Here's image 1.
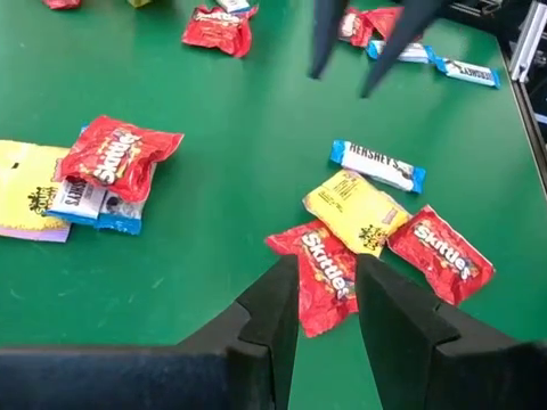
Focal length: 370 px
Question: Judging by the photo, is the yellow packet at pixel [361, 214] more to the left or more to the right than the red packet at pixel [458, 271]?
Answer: Left

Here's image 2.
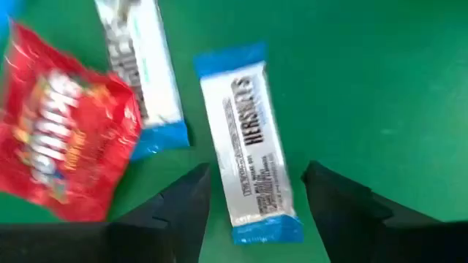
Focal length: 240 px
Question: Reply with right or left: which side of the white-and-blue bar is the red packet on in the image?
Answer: Left

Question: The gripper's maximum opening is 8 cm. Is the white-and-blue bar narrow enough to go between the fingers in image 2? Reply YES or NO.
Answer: YES

